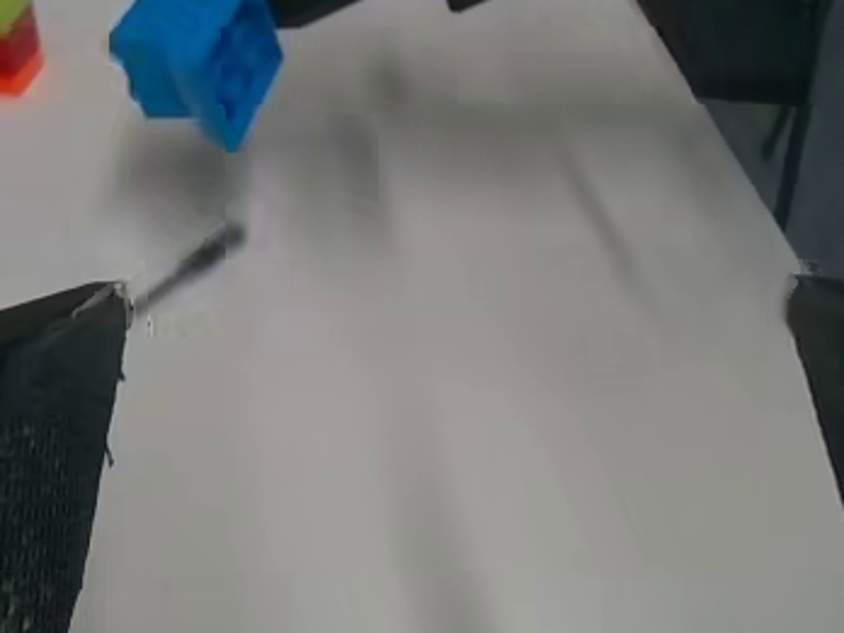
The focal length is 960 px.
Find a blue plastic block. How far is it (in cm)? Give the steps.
Location: (200, 52)
Edges: (126, 13), (273, 76)
Apparent span = sqrt((273 - 126)**2 + (76 - 13)**2) = 160 px
Actual span ~ 5.0 cm
Depth = focal length * actual span / apparent span = 960 * 5.0 / 160 = 30.0 cm
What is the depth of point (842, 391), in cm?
9.2
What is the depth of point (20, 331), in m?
0.081
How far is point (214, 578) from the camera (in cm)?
21.8
